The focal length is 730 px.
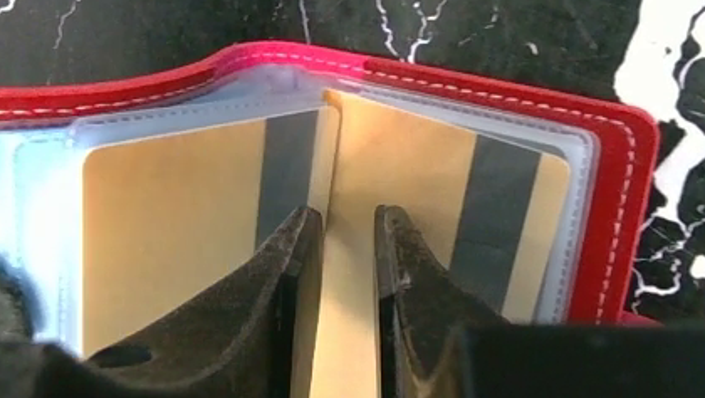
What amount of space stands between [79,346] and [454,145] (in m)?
0.07

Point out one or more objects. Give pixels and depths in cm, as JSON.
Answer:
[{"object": "gold card", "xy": [341, 382], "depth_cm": 16.3}]

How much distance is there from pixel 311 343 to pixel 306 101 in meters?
0.04

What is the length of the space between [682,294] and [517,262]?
3.2cm

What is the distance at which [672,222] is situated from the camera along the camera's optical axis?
13.3 cm

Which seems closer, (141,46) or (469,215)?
(469,215)

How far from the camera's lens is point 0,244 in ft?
0.39

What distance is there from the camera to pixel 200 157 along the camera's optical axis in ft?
0.40

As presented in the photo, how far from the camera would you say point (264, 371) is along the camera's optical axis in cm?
7.8

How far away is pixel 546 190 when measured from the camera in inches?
5.16

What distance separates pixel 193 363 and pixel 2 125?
6.0 cm

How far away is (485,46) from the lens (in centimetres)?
13.6

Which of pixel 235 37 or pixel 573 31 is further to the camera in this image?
pixel 235 37

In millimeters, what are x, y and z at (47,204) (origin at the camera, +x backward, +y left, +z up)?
(-112, 46, -1)

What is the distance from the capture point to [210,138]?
121 mm

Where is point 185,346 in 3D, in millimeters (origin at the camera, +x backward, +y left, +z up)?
(-79, 17, -15)

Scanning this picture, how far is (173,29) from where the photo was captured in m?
0.17

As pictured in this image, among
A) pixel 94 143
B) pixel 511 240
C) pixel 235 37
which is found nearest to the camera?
pixel 94 143
